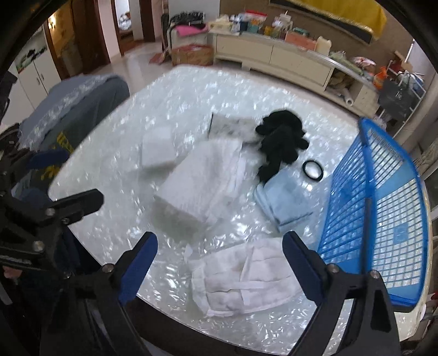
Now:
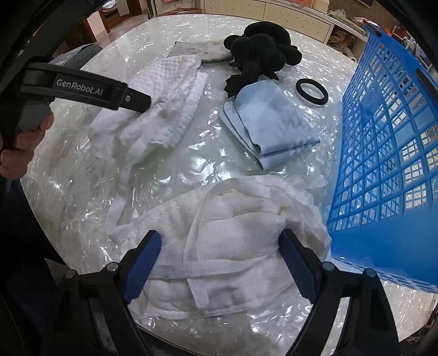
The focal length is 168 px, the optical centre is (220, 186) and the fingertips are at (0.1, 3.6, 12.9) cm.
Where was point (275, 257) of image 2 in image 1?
[286, 281]
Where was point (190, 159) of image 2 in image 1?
[236, 225]
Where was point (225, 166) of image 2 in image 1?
[258, 230]
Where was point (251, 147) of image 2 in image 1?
[273, 220]
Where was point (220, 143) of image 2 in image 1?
[254, 215]
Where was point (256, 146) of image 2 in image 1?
[276, 219]
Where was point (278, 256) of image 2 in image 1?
[287, 280]
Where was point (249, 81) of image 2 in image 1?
[274, 171]
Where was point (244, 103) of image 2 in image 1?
[269, 187]
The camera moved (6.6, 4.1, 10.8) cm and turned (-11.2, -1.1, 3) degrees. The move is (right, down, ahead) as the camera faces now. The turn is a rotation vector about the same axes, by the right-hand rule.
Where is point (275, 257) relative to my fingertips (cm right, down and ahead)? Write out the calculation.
Same point in image 1: (286, 281)
Lens distortion: too large to triangulate
Depth ≈ 11.0 cm
Right of the camera ≈ 4.0 cm
Down from the camera ≈ 5.2 cm
Offset = (right, down, depth) − fingertips = (4.0, 5.2, 11.0) − (0.1, 3.6, 12.9) = (3.9, 1.6, -1.9) cm
Between the fingers? maybe
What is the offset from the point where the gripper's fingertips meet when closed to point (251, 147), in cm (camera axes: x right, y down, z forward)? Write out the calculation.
Same point in image 1: (273, 220)
Lens distortion: too large to triangulate
Depth ≈ 16.2 cm
Right of the camera ≈ 3.1 cm
Down from the camera ≈ -3.9 cm
Offset = (right, down, depth) − fingertips = (3.1, -3.9, 16.2) − (0.1, 3.6, 12.9) = (3.0, -7.5, 3.3) cm
Between the fingers? no
